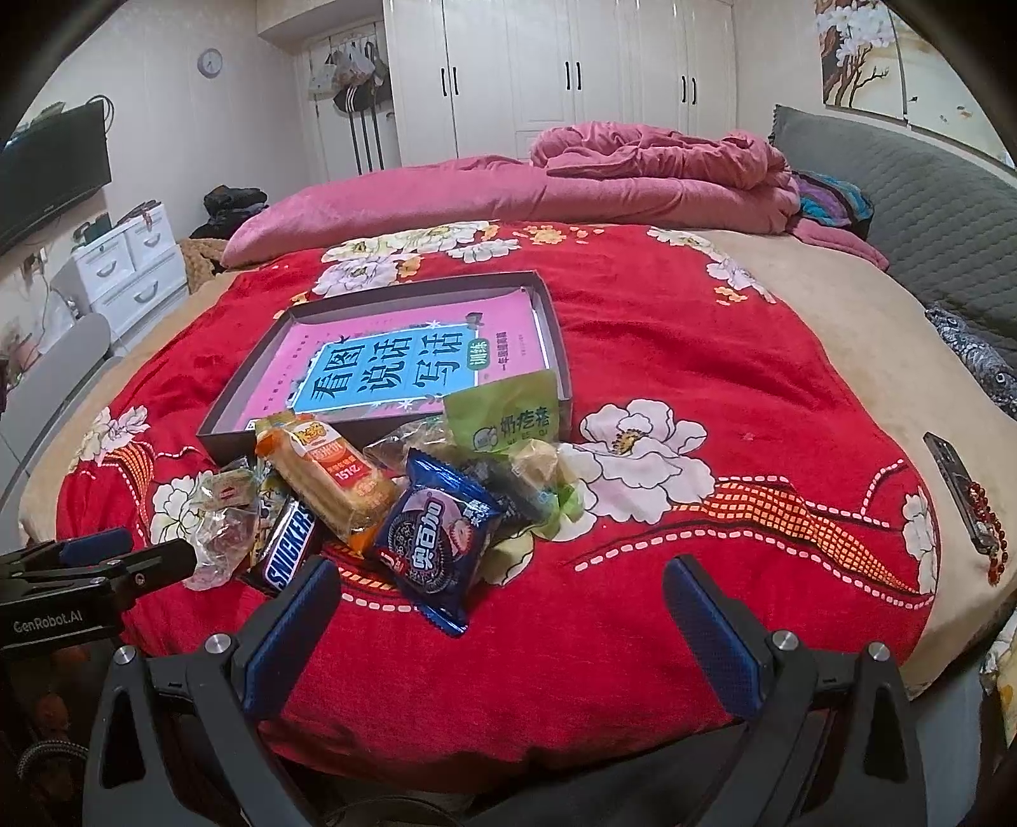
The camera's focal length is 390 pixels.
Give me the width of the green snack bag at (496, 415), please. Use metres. Somewhere near 0.037 m.
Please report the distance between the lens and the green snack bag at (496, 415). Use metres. It's about 0.210 m away.
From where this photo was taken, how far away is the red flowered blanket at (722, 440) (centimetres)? That's 23.8 cm.
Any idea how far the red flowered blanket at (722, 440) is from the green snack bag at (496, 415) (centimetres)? Estimated: 15.7 cm.
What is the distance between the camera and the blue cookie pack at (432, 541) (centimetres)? I'd say 18.3 cm.
